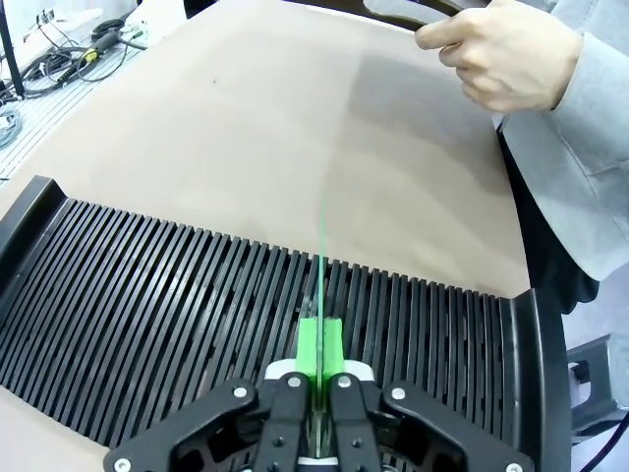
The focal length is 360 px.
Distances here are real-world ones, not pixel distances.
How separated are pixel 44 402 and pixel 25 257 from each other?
13.0cm

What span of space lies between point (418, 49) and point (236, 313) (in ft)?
2.050

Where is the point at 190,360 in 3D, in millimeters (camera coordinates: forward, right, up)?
(207, -79, -74)

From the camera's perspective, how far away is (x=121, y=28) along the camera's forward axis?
82.3 centimetres

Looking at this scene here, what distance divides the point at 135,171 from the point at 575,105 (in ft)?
1.322

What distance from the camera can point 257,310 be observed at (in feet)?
0.772

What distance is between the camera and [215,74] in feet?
1.499

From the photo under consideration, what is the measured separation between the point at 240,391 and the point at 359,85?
473mm

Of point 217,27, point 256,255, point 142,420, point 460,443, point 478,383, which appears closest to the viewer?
point 460,443

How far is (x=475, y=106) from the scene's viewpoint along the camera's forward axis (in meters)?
0.488

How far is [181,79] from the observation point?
445mm

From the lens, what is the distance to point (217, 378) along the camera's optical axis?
0.204m

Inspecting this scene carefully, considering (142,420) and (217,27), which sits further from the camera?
(217,27)

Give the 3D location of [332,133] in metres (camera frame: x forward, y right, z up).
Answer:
(0.392, 0.022, 0.128)

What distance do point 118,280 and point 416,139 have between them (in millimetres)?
357

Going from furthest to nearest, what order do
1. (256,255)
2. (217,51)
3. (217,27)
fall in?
(217,27)
(217,51)
(256,255)

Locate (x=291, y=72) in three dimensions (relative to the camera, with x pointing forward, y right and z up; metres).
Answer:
(0.474, -0.033, 0.252)

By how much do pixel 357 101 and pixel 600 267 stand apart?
378 mm

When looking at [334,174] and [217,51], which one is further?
[217,51]

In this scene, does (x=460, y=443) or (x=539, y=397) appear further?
(x=539, y=397)

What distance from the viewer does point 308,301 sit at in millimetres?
244

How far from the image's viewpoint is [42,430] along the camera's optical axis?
0.535ft

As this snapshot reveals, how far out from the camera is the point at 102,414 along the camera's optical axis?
0.176m
